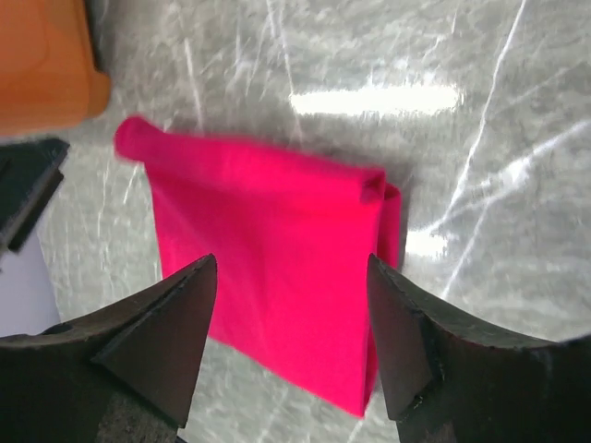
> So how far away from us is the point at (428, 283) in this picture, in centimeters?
About 25.8 cm
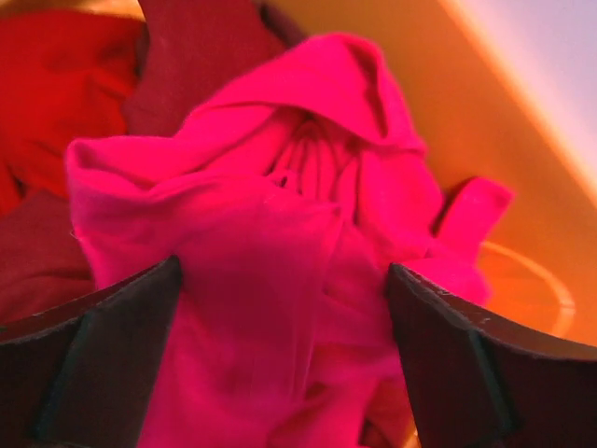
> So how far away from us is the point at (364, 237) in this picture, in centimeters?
About 14.6 cm
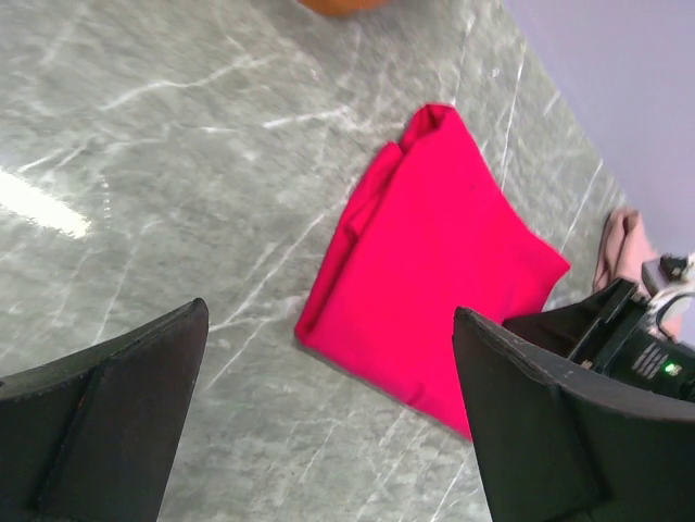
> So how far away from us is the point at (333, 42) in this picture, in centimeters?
About 34.5 cm
